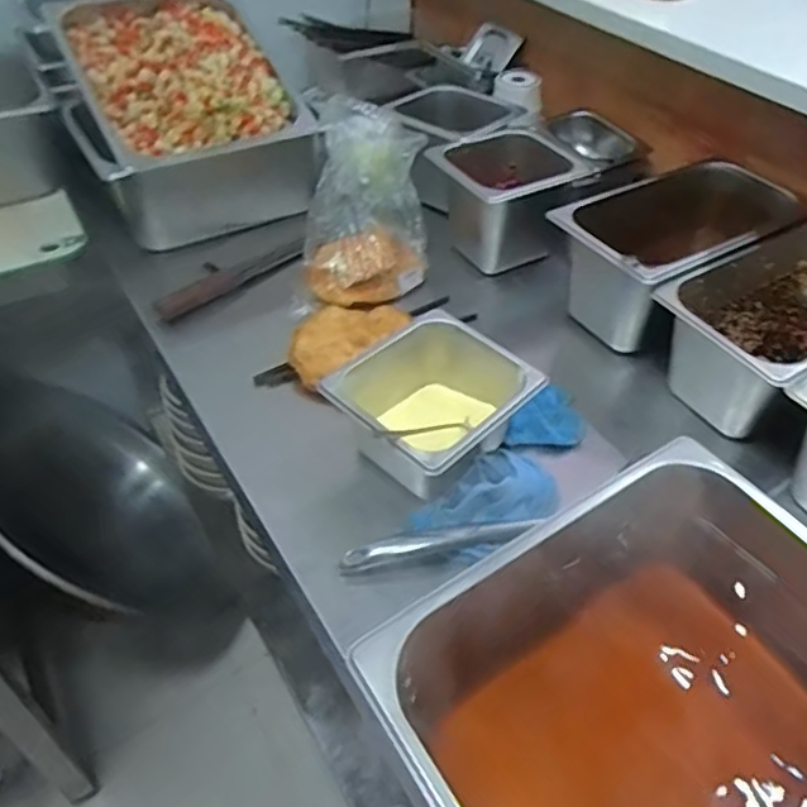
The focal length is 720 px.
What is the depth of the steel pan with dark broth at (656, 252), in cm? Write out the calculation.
Endpoints: (570, 318), (752, 172)
Physical size ≈ 31.5 cm
Size in pixels = √((752 − 570)² + (318 − 172)²) = 233 px
Depth = focal length × physical size / size in pixels = 720 × 31.5 / 233 = 97.3 cm
